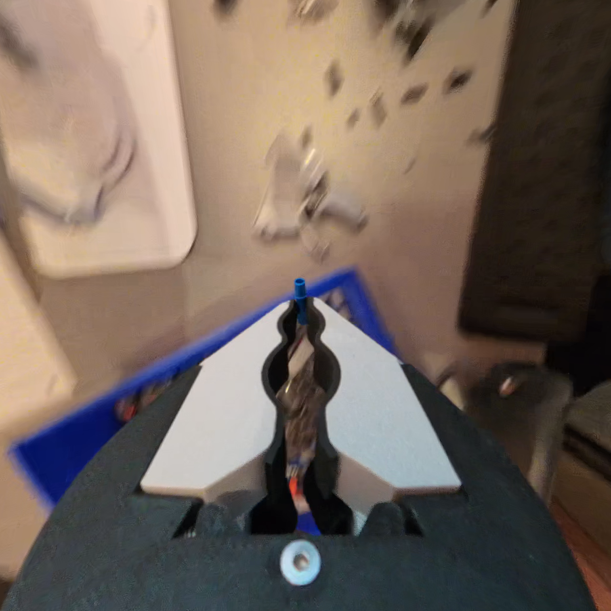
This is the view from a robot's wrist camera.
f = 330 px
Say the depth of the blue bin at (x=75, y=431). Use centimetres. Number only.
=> 28.2
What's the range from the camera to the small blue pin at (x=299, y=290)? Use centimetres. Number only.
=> 14.0
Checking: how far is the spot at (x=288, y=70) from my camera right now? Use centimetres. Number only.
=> 29.1
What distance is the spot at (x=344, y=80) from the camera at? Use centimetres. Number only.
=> 28.9
